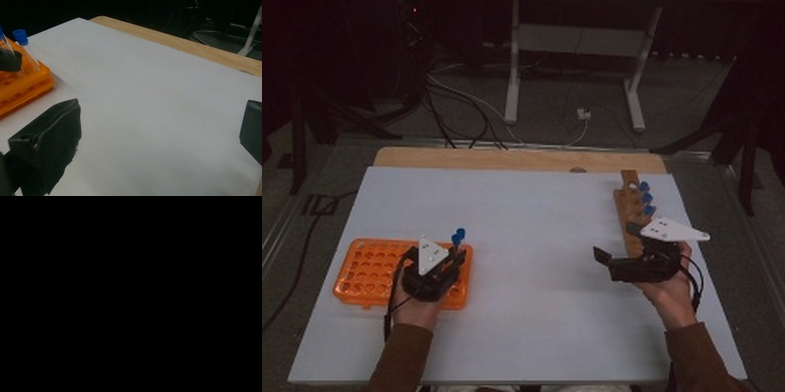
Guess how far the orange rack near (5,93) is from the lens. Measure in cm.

28.2

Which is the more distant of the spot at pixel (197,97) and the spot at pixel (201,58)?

spot at pixel (201,58)

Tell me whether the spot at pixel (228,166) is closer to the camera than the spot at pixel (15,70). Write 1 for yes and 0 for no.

1

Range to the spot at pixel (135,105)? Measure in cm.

30.1

